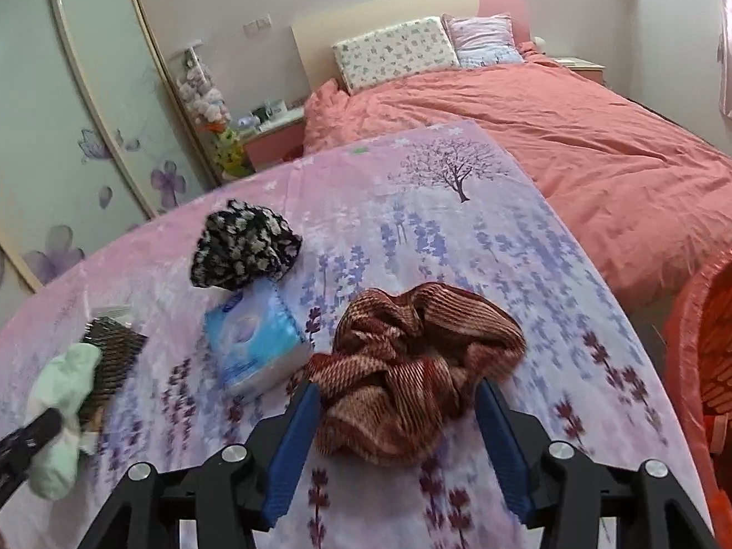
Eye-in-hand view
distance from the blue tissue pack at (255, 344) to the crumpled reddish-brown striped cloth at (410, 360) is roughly 8.4 cm
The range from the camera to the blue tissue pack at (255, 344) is 16.7 cm.
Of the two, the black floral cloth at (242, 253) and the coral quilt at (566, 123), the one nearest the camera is the black floral cloth.
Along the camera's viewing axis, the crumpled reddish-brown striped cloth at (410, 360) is 14.0 cm out.
